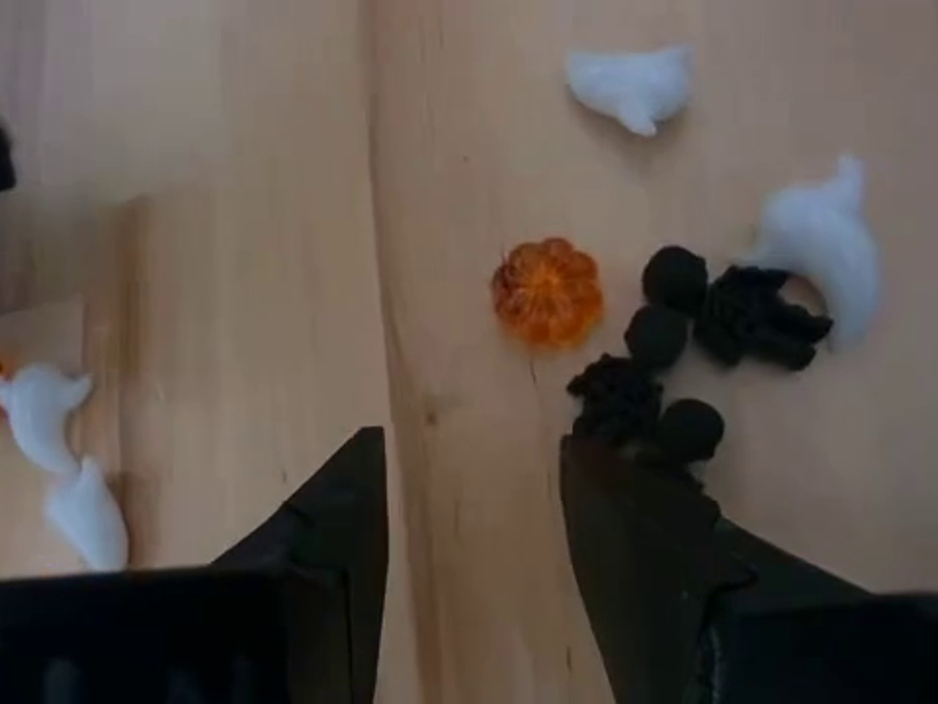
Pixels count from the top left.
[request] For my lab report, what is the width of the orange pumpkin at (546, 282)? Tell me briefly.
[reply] For the orange pumpkin at (546, 282), the width is 22 millimeters.
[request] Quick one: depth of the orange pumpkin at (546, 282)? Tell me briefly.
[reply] The estimated depth of the orange pumpkin at (546, 282) from the camera is 132 millimeters.
